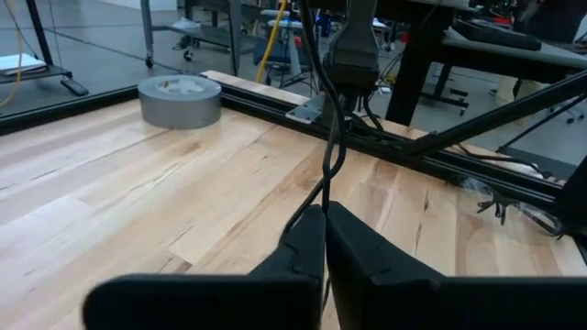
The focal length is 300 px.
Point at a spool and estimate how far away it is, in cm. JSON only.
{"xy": [180, 97], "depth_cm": 47.0}
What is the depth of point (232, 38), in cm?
245.6
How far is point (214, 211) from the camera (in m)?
0.33
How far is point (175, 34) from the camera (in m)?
3.98
